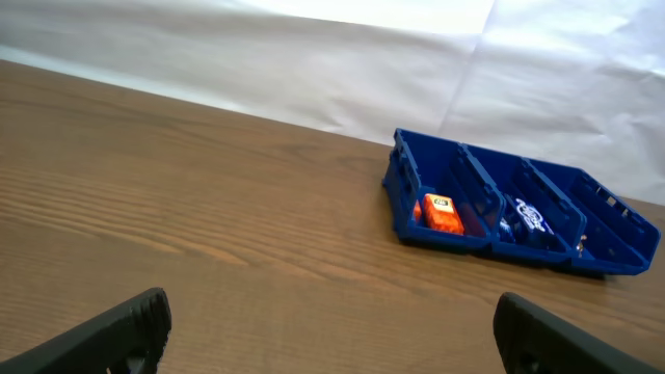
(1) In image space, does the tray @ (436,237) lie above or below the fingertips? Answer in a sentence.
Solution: In the image, the tray @ (436,237) is above the fingertips.
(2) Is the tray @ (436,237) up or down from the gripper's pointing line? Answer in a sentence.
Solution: In the gripper's frame, the vertical direction toward the tray @ (436,237) is down.
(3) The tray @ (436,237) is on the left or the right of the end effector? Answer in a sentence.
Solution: The tray @ (436,237) is positioned to the gripper's right.
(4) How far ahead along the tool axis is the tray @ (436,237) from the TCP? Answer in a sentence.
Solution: In the gripper's forward direction, the gap from the tips to the tray @ (436,237) measures 24.6 cm.
